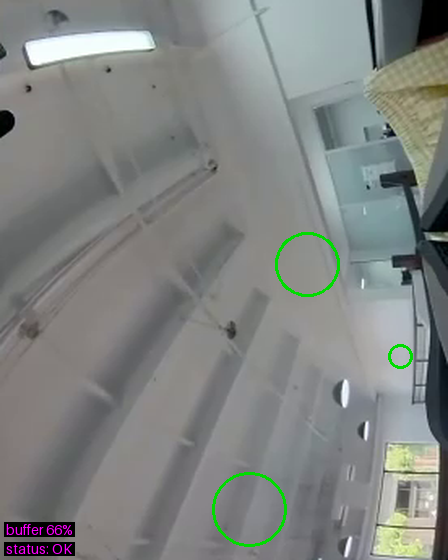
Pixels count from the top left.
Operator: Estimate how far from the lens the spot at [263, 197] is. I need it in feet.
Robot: 11.7
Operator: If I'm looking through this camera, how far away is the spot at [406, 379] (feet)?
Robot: 18.2
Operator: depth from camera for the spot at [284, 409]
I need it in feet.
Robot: 16.2
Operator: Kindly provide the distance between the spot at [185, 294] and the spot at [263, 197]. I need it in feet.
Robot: 6.0
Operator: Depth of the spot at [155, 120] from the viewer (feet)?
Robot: 9.2
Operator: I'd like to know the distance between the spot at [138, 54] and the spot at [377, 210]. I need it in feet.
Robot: 17.5
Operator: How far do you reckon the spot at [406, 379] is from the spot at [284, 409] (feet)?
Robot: 12.5
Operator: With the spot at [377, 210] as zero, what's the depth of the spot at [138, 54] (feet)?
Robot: -7.2
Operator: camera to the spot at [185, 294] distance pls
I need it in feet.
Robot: 11.4
